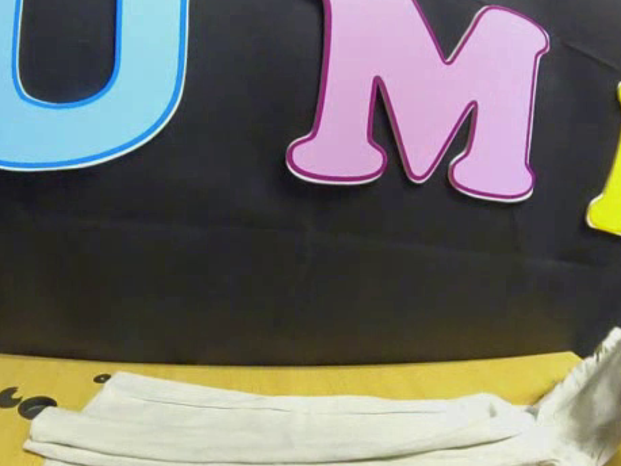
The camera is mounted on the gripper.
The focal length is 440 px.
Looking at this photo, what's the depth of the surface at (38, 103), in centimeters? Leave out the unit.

36.6

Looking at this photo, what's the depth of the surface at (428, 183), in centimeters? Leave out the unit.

51.2

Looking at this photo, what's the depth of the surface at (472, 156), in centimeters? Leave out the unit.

50.8

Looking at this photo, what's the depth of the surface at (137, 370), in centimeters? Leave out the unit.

57.1

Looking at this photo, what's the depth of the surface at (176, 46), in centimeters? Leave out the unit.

39.2

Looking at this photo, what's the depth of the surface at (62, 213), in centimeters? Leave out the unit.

43.0

